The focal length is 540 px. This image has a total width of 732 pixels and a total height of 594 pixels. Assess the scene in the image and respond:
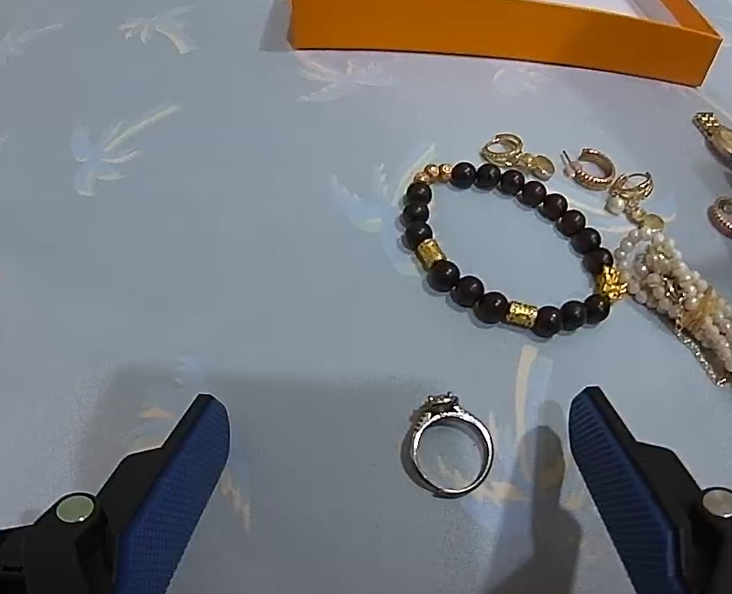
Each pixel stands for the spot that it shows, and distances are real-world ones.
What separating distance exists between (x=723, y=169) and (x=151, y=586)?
23.9 cm

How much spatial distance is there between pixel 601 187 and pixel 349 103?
0.099m

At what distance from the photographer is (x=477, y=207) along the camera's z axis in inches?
6.56

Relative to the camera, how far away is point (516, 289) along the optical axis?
149 millimetres

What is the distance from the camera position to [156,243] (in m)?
0.154

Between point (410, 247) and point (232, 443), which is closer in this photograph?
point (232, 443)

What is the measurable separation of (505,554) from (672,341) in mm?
80

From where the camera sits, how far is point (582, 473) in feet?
0.355

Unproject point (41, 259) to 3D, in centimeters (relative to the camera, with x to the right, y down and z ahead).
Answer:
(-10.3, -1.0, 14.9)

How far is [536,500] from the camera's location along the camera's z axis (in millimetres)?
116

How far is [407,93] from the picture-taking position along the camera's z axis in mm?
199

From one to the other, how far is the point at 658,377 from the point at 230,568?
121 mm

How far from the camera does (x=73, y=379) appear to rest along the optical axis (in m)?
0.128

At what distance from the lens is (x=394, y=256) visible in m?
0.155

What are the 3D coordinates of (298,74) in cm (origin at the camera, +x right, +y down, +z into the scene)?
(-2.8, -9.0, 20.4)

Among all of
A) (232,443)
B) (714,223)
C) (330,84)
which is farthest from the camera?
(330,84)

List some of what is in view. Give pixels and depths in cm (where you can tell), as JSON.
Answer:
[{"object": "pearl bracelet", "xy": [700, 309]}, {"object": "orange box", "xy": [501, 30], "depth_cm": 20.4}, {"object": "black bead bracelet", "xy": [504, 247]}, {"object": "silver ring", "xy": [449, 446]}]

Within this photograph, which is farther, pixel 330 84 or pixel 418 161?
pixel 330 84
